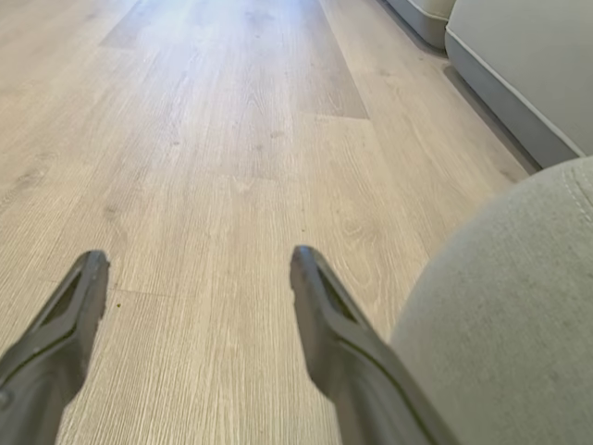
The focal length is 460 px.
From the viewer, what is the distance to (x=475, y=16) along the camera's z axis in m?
1.291

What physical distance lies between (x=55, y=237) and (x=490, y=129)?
1005 millimetres

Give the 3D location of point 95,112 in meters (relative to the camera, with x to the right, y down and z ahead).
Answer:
(-0.443, -0.244, 0.954)

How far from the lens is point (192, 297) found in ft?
1.994

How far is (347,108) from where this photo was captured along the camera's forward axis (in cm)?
117.3

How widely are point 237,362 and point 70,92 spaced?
816mm

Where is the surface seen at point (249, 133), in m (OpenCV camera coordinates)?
(-0.101, -0.190, 0.991)

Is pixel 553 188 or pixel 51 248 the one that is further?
pixel 51 248

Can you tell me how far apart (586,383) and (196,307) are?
17.69 inches

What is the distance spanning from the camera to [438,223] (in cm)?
84.8

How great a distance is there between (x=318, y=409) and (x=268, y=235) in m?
0.283

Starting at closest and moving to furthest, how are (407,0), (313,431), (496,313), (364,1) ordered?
(496,313)
(313,431)
(407,0)
(364,1)

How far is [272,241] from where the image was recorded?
731 mm

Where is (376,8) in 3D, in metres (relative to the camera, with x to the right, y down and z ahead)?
(0.341, -0.928, 2.062)

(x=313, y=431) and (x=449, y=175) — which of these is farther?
(x=449, y=175)

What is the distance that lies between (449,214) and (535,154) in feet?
0.950

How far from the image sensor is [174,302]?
0.593 m

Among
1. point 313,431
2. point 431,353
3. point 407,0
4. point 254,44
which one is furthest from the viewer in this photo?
point 407,0

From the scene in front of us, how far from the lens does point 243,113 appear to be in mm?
1071

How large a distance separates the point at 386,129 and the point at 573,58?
355 millimetres

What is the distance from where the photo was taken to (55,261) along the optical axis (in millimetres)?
600

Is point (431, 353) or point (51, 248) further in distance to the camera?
point (51, 248)

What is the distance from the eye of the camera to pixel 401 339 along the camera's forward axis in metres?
0.384
